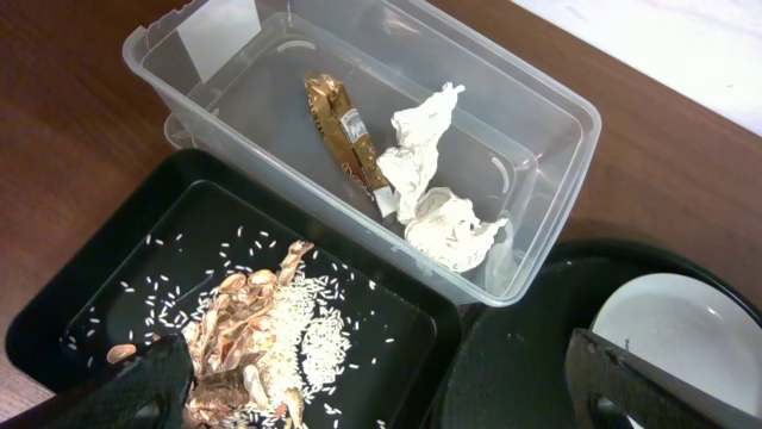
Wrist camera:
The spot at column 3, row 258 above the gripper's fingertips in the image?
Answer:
yes
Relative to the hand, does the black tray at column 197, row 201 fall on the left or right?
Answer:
left
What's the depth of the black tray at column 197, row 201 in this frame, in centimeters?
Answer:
approx. 33.3 cm
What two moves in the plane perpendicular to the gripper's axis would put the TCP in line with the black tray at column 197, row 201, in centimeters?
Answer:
left by 15.9 cm, down by 6.4 cm
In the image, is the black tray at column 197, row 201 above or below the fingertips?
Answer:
above
